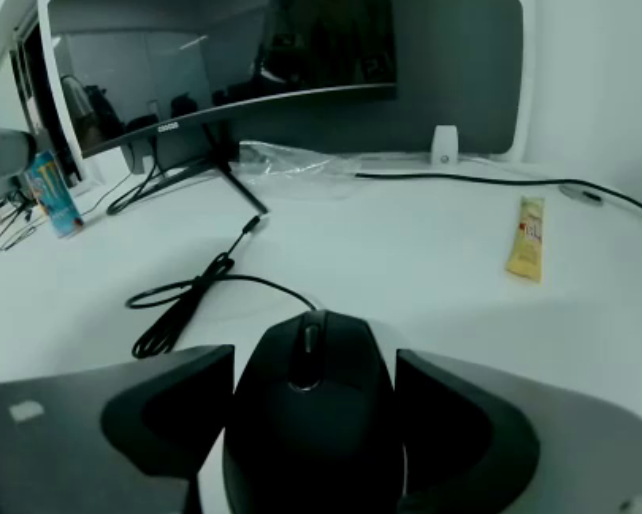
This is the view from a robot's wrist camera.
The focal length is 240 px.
Query: how far the white desk @ (438, 260) from the spot at (189, 124)
Use a full sentence.
Result: The direct distance between the white desk @ (438, 260) and the spot at (189, 124) works out to 0.338 m.
Query: Checking: how far is the white desk @ (438, 260) from my camera right now? Use a full sentence.
Result: The camera sees the white desk @ (438, 260) at a depth of 0.175 m.
Query: What depth does the camera see the spot at (160, 167) at? Use a full sentence.
Result: In camera coordinates, the spot at (160, 167) has a depth of 0.426 m.
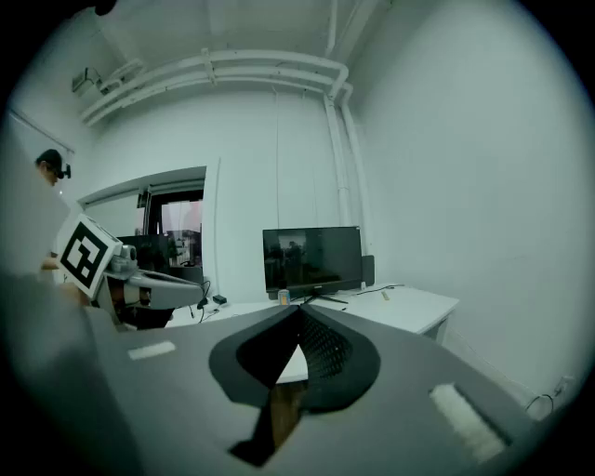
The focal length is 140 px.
Query: how far the spot at (249, 285) from the can @ (284, 296)
Use a full sentence.
Result: The direct distance between the spot at (249, 285) and the can @ (284, 296) works out to 0.438 m.
Query: Checking: how far is the spot at (220, 114) from my camera right now? Use a full sentence.
Result: The camera sees the spot at (220, 114) at a depth of 0.995 m.
Query: What depth does the camera see the can @ (284, 296) at? Use a full sentence.
Result: In camera coordinates, the can @ (284, 296) has a depth of 0.614 m.
